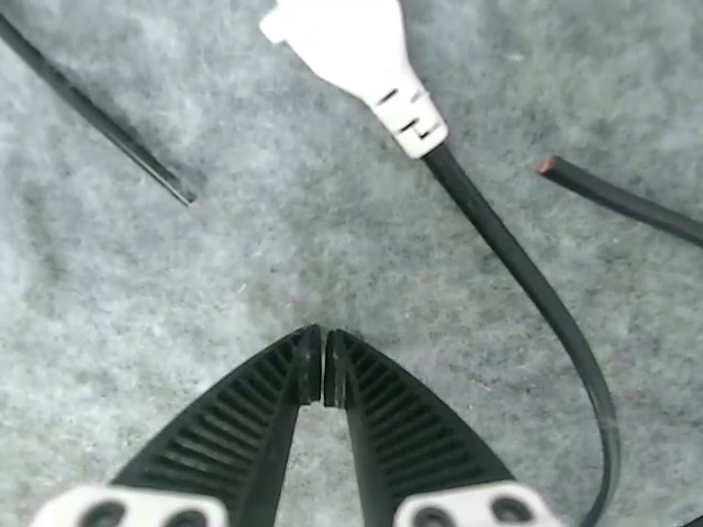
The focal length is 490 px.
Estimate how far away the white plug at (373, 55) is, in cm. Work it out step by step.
Real span ~ 1.6 cm
Edge pixels: (345, 90), (402, 21)
Apparent span = sqrt((402 - 345)**2 + (90 - 21)**2) = 89 px
Depth = focal length * real span / apparent span = 490 * 1.6 / 89 = 8.8 cm
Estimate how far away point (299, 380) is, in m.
0.107
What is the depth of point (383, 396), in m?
0.101
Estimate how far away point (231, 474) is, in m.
0.082
